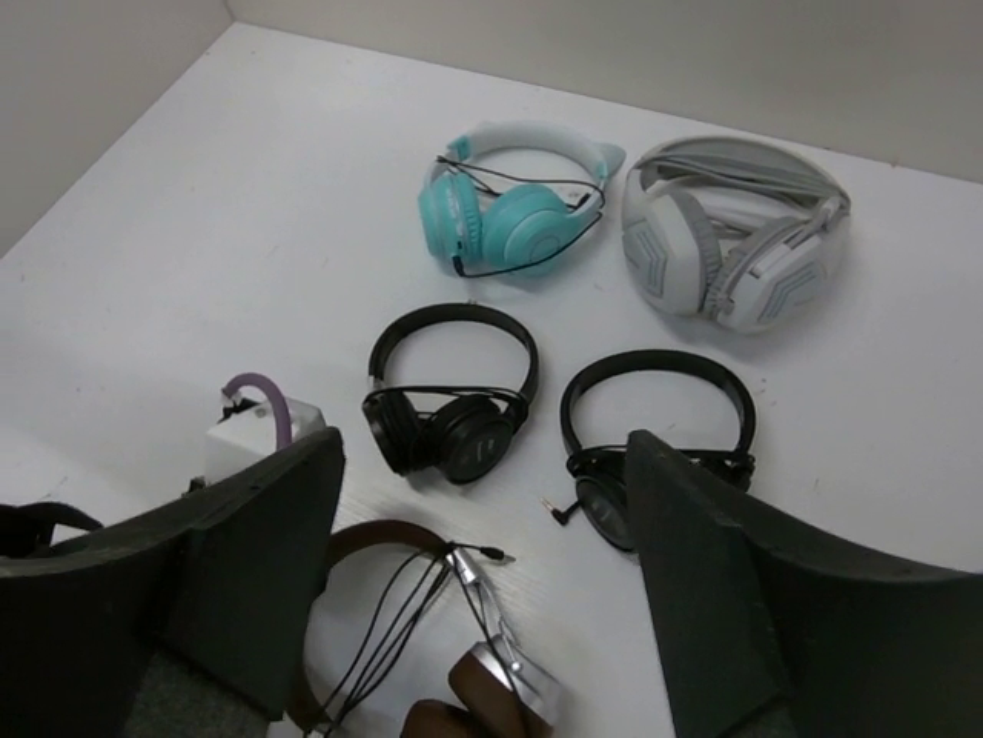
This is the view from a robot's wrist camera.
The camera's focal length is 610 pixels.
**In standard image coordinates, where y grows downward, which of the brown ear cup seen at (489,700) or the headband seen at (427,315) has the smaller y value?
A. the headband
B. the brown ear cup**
A. the headband

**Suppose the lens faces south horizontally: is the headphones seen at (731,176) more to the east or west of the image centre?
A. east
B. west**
B. west

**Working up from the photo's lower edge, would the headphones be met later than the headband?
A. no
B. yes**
B. yes

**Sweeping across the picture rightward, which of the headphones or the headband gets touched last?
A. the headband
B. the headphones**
B. the headphones

